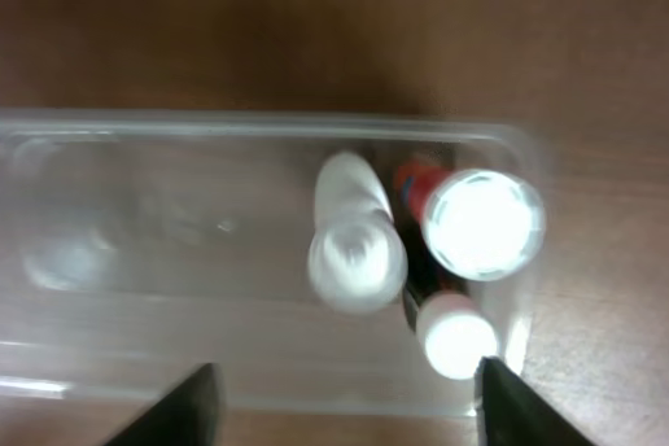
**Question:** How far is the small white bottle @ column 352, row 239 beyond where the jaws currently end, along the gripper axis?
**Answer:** 6.8 centimeters

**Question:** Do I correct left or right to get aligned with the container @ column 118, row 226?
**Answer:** left

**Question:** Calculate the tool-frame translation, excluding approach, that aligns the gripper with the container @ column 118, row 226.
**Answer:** left: 14.9 centimeters; down: 4.5 centimeters

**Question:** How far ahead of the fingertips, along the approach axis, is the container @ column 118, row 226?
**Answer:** 19.2 centimeters

